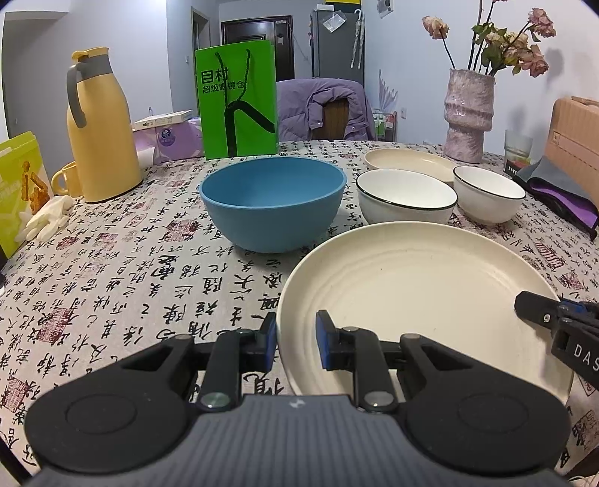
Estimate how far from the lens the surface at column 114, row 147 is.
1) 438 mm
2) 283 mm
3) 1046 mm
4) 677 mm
1
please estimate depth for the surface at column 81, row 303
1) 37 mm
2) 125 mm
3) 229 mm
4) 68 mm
3
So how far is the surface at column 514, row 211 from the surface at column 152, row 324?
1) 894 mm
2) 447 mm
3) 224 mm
2
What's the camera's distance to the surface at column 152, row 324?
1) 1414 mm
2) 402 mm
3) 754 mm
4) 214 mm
4
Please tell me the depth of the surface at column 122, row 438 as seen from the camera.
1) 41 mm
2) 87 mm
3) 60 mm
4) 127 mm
1
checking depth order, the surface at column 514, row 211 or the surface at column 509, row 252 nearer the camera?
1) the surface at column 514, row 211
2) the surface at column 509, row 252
2
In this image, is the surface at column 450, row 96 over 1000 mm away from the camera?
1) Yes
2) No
2
